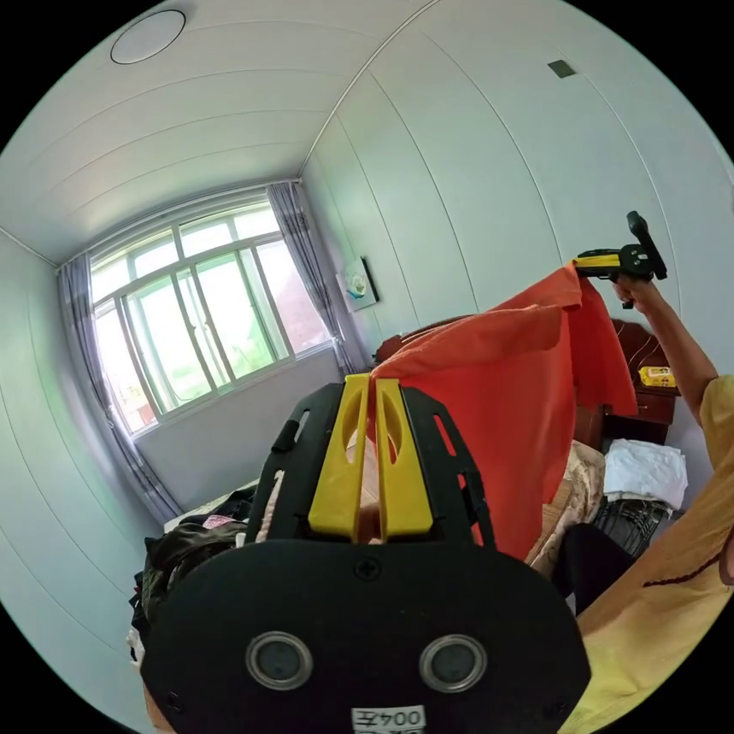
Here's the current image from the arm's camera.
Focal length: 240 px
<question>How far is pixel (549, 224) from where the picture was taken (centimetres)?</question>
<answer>84.5 centimetres</answer>
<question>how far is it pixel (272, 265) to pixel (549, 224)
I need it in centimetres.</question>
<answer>247.2 centimetres</answer>
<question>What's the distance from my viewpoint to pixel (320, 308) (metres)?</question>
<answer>2.520 metres</answer>
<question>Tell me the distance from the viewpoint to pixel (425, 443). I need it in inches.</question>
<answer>3.3 inches</answer>
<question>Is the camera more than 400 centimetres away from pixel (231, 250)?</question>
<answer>No</answer>
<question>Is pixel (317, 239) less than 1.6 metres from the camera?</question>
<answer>No</answer>
